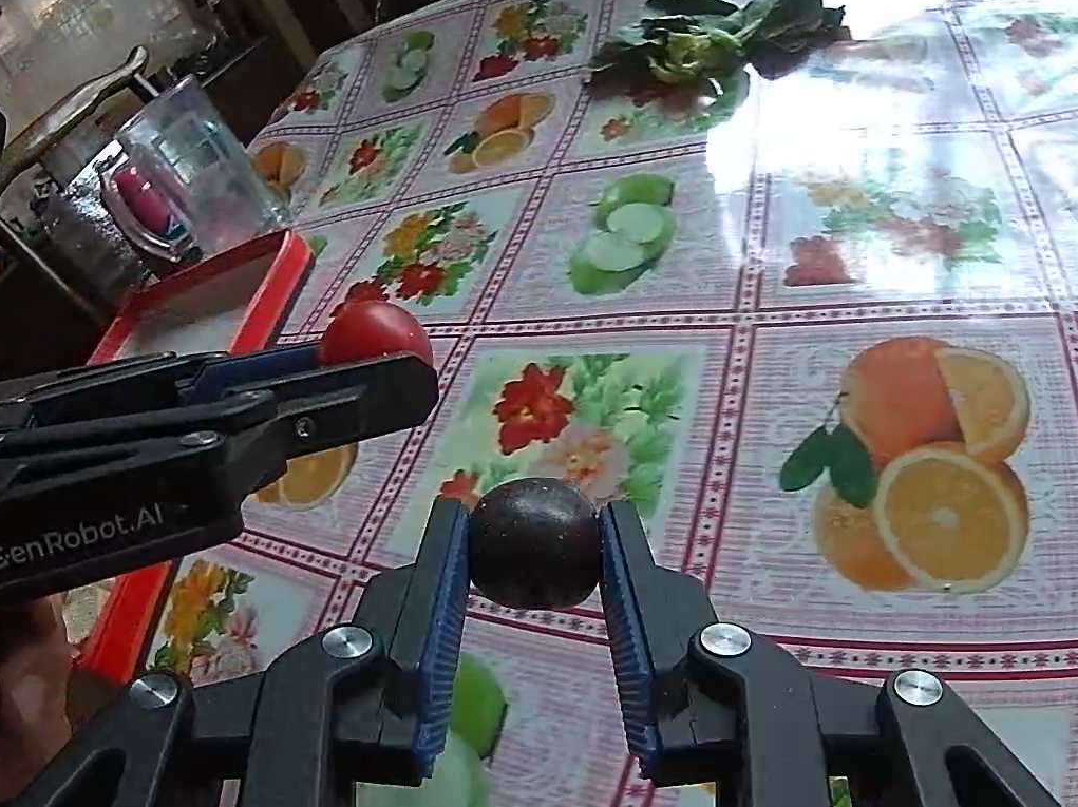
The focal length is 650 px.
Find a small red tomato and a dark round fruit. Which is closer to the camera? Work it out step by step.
Small red tomato: at (362, 331), depth ~ 17.0 cm
Dark round fruit: at (532, 540), depth ~ 11.1 cm
Comparison: 11.1 < 17.0
Closer to the camera: dark round fruit
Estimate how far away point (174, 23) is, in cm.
145.1
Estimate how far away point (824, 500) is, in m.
0.17
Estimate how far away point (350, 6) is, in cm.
179.1
